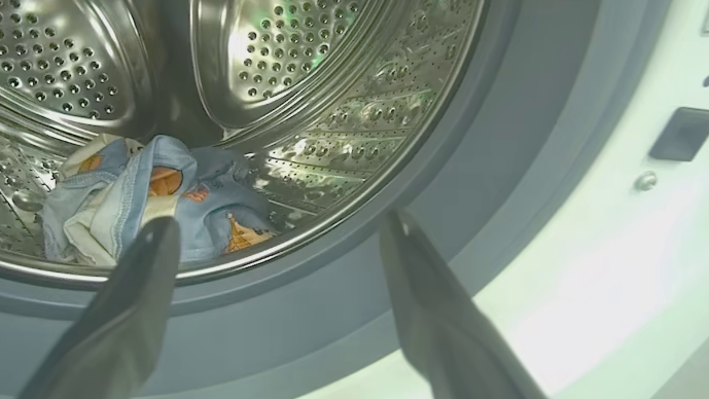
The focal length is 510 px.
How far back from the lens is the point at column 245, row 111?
471 mm
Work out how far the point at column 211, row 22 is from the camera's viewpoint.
422 mm
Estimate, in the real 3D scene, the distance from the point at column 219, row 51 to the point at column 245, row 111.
62 mm
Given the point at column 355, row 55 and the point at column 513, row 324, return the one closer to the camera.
The point at column 513, row 324
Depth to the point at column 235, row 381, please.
221 mm
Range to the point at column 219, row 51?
439 mm
